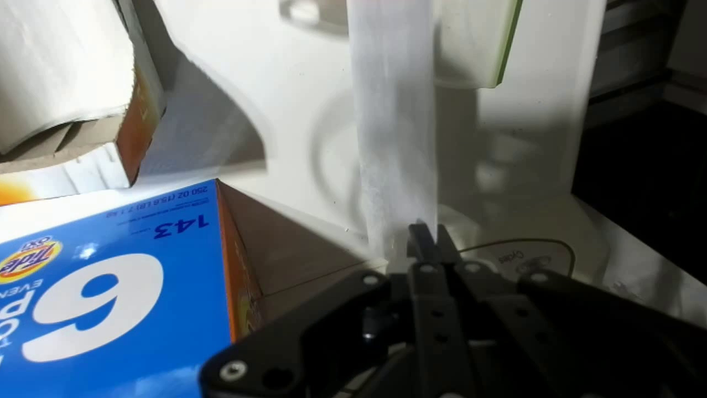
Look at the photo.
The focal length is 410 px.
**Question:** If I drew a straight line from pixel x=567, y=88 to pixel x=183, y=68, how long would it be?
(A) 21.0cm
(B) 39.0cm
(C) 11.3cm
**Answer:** (B)

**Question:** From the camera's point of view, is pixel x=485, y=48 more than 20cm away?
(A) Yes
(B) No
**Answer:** (A)

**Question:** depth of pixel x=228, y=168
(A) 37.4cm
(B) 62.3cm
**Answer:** (A)

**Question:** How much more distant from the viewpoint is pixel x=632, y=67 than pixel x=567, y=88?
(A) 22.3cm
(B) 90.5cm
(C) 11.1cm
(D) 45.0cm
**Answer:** (B)

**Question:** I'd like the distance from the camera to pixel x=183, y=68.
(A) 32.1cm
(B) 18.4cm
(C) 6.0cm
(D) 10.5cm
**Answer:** (A)

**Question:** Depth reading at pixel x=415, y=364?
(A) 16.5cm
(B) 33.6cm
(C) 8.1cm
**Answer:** (C)

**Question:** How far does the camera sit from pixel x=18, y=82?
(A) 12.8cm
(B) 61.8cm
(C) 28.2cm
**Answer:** (C)

